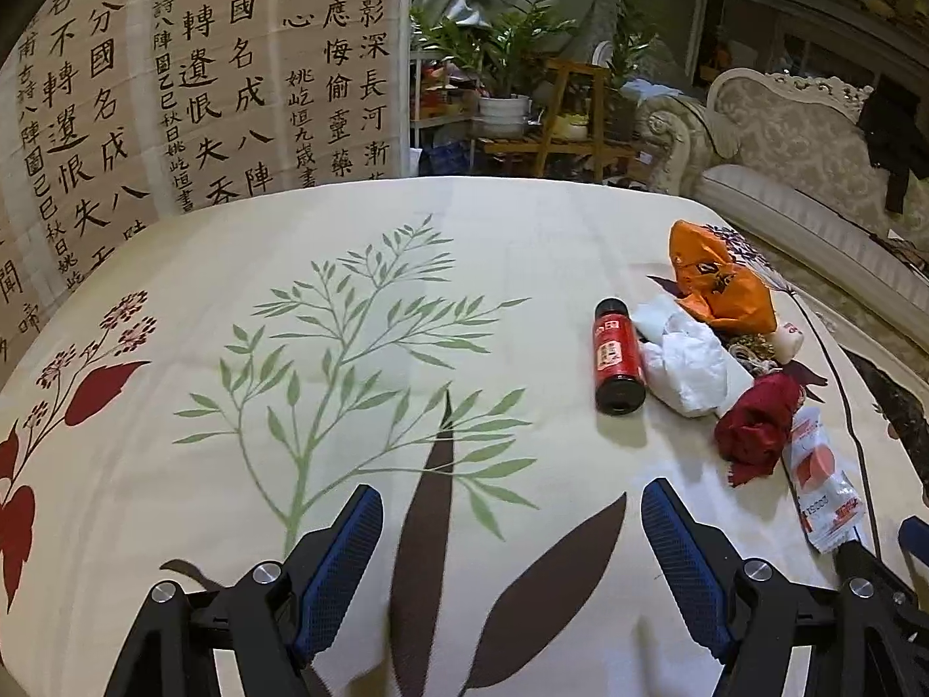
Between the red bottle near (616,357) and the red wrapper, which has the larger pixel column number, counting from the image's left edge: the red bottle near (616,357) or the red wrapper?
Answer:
the red wrapper
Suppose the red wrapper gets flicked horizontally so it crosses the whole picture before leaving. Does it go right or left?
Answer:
left
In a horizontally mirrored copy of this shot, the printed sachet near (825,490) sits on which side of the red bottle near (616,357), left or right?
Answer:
left
